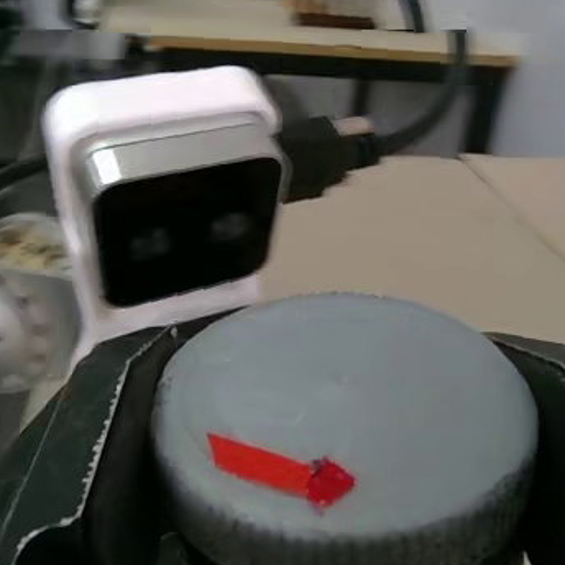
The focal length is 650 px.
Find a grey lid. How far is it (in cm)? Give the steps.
Position in the image: (386, 386)
Endpoints: (156, 445), (534, 445)
Span in pixels = 534 - 156 = 378 px
Actual span: about 4.0 cm
Distance from the camera = focal length * actual span / span in pixels = 650 * 4.0 / 378 = 6.9 cm
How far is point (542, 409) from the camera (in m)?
0.075
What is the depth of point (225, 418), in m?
0.071
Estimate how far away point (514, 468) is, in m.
0.067
